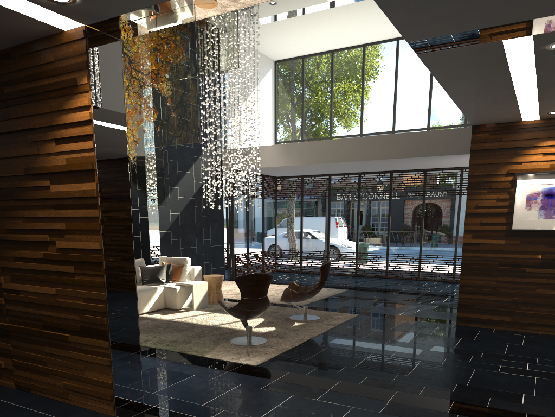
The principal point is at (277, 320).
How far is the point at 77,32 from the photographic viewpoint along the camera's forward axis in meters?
3.16

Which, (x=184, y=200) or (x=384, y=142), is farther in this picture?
(x=184, y=200)

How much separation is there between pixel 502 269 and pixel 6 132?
6054 mm

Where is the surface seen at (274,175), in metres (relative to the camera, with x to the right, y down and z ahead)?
(-0.09, -4.16, 13.42)

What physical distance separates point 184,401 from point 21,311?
1.63 metres

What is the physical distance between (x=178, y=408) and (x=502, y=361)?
356 centimetres

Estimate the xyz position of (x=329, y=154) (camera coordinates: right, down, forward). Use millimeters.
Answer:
(1165, -3742, 10521)

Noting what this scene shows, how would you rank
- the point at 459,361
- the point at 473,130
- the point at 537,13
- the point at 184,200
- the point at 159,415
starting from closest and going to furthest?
1. the point at 537,13
2. the point at 159,415
3. the point at 459,361
4. the point at 473,130
5. the point at 184,200

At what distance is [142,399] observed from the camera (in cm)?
396

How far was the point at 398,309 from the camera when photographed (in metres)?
8.21

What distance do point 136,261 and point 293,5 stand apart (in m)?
6.41

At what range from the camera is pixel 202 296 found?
27.0 feet

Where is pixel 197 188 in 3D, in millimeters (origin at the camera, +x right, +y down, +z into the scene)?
(-1861, -3087, 10879)

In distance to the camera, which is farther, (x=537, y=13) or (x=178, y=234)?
(x=178, y=234)

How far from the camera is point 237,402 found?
13.1 ft

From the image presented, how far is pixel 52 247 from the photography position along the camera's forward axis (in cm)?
372

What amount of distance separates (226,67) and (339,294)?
6418 mm

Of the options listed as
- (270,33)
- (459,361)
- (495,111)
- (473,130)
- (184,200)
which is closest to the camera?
(459,361)

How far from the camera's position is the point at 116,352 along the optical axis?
3.66 meters

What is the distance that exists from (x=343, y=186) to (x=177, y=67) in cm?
912

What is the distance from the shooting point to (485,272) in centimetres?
667

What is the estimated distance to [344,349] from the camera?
5.64 metres
